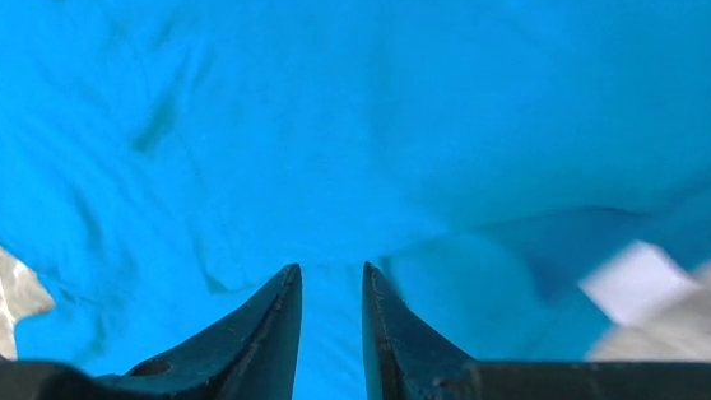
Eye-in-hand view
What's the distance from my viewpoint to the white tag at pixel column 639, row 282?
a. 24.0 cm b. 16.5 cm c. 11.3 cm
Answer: b. 16.5 cm
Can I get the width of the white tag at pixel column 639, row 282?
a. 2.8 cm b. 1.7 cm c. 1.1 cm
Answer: a. 2.8 cm
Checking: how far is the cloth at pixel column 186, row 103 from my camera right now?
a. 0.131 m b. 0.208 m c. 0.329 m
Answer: b. 0.208 m
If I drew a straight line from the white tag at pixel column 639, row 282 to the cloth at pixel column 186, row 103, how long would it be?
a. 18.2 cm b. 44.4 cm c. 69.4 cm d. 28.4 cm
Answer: a. 18.2 cm
